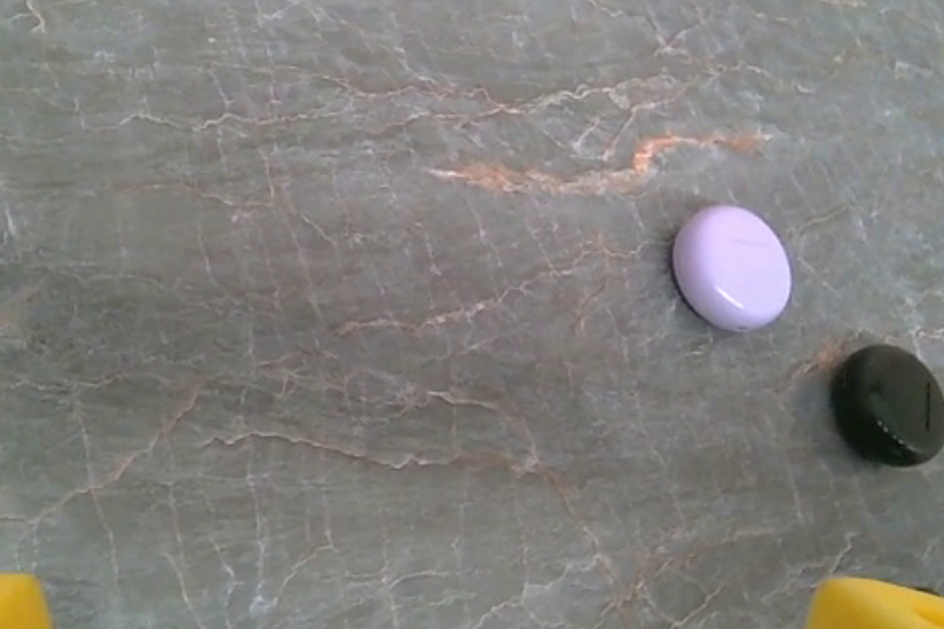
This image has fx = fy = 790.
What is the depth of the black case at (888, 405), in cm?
29.7
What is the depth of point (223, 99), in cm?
24.7
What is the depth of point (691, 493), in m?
0.27
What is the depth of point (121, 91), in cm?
23.4
